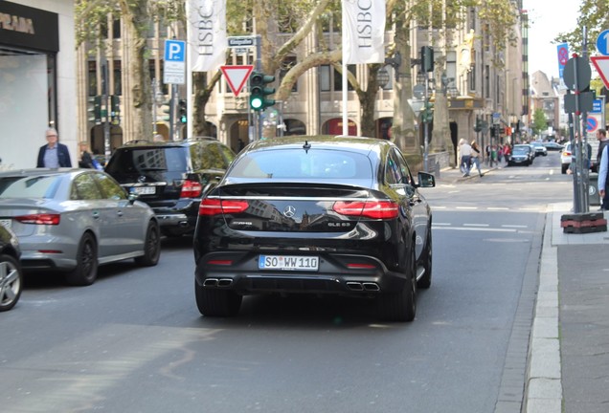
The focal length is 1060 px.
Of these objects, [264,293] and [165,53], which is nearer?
[264,293]

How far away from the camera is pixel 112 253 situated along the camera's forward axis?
44.5 ft

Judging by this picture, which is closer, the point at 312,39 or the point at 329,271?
the point at 329,271

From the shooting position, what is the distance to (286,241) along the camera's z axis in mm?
9039

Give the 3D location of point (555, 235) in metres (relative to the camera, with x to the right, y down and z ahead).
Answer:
(4.22, 0.49, 17.83)

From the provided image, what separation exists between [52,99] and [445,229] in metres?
9.62

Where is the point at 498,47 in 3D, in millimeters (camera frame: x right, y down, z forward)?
(7756, -6377, 42500)

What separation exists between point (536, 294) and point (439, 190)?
1068 inches

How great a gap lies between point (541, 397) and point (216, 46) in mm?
21001

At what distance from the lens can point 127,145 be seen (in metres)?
17.5

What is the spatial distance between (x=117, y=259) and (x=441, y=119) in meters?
53.5

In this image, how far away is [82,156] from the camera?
70.7 ft

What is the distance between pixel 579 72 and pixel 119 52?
5686cm

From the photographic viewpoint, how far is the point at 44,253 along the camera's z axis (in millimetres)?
12031

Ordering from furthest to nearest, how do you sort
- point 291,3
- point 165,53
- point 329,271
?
point 291,3
point 165,53
point 329,271

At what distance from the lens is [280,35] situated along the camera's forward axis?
6769 centimetres

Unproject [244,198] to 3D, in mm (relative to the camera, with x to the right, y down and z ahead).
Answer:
(-520, -71, 9227)

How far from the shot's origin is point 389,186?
377 inches

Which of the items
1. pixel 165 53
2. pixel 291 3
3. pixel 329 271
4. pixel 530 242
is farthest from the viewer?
pixel 291 3

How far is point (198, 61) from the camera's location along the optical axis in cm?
2630

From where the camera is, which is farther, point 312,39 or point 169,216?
point 312,39

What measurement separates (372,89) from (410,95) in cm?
431

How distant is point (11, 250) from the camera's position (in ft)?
35.1
